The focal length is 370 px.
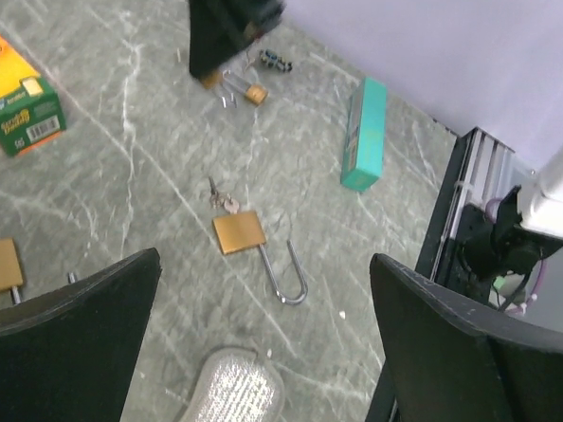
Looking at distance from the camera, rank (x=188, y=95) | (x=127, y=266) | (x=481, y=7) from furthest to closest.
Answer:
1. (x=481, y=7)
2. (x=188, y=95)
3. (x=127, y=266)

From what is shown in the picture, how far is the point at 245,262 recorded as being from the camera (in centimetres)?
44.8

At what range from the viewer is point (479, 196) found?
63.7 cm

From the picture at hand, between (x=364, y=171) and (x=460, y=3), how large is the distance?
1.047 ft

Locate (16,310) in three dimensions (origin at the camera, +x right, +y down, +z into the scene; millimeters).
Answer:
(-62, 23, 85)

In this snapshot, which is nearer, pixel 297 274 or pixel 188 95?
pixel 297 274

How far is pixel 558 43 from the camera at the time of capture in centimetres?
56.0

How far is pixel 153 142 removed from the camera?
0.48 meters

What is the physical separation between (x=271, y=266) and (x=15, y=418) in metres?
0.39

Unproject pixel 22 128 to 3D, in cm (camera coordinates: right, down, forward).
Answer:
(-27.6, -8.8, 39.0)

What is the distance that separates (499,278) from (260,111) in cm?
43.9

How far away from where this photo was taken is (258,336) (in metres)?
0.42

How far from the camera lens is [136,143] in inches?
18.45

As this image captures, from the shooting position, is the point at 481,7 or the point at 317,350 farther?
the point at 481,7

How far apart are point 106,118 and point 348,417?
46.4cm

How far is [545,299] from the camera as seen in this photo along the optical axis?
58.4cm

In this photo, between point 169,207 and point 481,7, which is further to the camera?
point 481,7

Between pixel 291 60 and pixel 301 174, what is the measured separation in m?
0.23

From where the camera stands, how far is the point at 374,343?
0.46 meters

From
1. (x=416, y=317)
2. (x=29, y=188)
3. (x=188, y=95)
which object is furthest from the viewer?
(x=188, y=95)

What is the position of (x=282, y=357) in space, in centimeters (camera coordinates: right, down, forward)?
(0.1, 16.5, 41.5)

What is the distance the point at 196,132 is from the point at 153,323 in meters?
0.26

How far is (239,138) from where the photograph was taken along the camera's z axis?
1.720 feet
